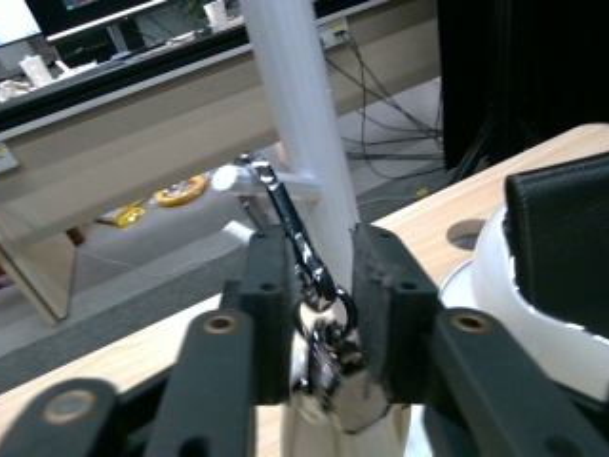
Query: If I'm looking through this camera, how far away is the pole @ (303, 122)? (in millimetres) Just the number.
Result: 130
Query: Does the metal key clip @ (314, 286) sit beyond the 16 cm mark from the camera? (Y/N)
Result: N
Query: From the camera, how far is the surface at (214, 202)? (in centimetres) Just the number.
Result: 185
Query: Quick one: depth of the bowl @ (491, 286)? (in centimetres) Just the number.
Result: 22
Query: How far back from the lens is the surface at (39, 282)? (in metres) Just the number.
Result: 1.30
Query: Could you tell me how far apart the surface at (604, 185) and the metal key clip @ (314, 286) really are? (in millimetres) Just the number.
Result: 173
